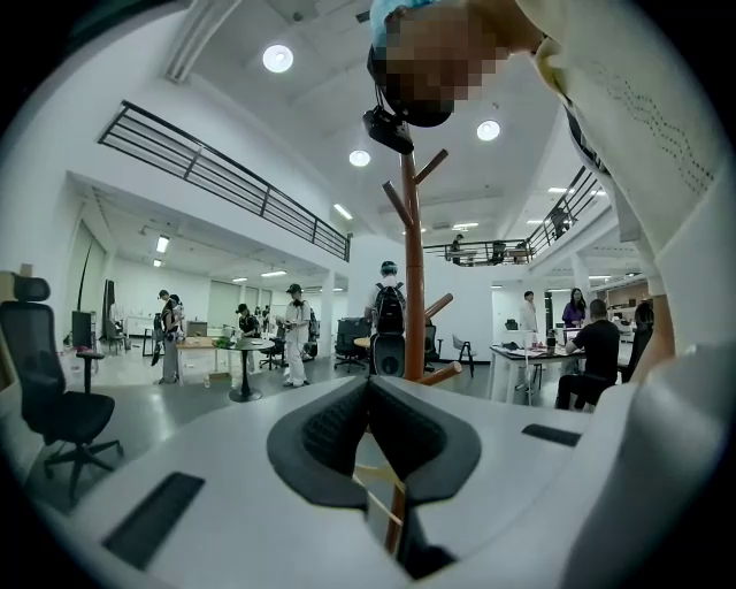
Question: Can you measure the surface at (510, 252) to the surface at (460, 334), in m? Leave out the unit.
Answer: 4.41

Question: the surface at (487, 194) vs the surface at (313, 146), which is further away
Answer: surface at (487, 194)

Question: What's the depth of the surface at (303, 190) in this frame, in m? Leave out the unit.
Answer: 4.86

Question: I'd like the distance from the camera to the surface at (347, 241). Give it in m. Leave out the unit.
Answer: 6.80

